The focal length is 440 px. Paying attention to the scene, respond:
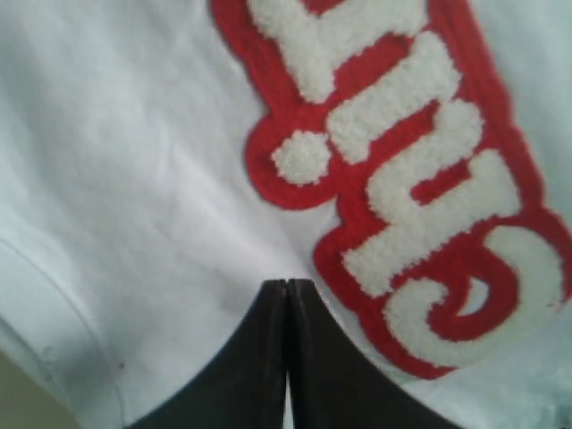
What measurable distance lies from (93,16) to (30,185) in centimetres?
6.1

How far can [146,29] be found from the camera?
13.9cm

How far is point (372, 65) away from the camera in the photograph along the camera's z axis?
0.497 feet

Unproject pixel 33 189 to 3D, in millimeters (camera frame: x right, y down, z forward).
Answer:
(-87, -2, 153)

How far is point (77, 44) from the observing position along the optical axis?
0.139 m

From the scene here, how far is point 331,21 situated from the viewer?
14.5 cm

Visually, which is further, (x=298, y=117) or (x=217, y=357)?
(x=298, y=117)

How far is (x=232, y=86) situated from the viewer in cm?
14.9

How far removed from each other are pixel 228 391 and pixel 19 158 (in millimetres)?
122

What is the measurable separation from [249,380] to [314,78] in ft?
0.351

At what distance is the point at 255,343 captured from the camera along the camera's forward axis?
0.272 feet

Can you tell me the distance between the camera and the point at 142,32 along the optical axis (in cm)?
13.9

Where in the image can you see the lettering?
[420, 206]

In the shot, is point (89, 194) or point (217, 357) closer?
point (217, 357)

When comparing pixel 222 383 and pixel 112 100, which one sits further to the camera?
pixel 112 100

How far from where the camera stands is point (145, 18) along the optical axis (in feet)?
0.452

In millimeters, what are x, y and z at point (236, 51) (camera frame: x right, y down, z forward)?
(-16, -47, 145)

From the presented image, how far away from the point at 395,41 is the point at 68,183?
0.123m
